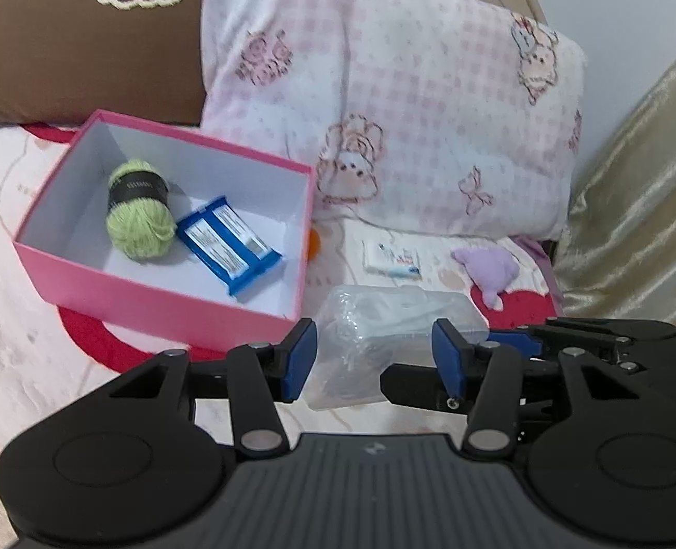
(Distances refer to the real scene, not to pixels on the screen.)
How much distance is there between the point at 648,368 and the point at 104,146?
557 millimetres

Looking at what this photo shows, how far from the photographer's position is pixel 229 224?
46.2cm

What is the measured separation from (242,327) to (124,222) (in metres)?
0.178

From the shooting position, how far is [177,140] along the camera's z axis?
0.412 m

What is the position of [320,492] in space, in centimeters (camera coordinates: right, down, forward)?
(-0.3, 3.3, 5.2)

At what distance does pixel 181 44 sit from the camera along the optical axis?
1.393 ft

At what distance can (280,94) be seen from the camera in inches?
18.00

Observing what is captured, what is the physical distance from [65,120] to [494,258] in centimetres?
71.6

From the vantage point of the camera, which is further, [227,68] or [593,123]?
[593,123]

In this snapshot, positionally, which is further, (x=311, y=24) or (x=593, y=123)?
(x=593, y=123)

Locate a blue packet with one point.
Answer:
[228, 244]

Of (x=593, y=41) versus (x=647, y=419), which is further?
(x=593, y=41)

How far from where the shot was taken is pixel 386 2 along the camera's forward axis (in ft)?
1.382

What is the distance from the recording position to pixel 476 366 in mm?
104

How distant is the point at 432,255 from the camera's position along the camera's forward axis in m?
0.590

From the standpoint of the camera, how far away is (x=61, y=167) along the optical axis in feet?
1.063

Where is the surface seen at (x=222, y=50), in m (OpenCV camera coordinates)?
(-0.157, -0.286, 0.428)

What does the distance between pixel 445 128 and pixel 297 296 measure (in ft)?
1.144
